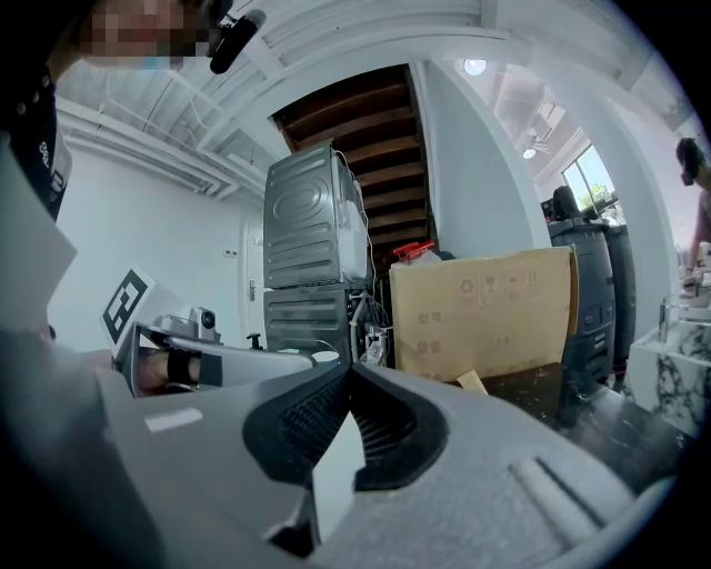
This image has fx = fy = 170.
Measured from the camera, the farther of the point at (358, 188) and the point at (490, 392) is the point at (358, 188).
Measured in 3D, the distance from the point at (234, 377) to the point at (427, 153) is 192.1 centimeters.
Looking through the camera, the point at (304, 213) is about 80.1 centimeters away.
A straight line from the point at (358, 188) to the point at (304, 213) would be 59.4 centimeters long.
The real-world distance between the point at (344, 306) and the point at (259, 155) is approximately 214.9 centimeters.
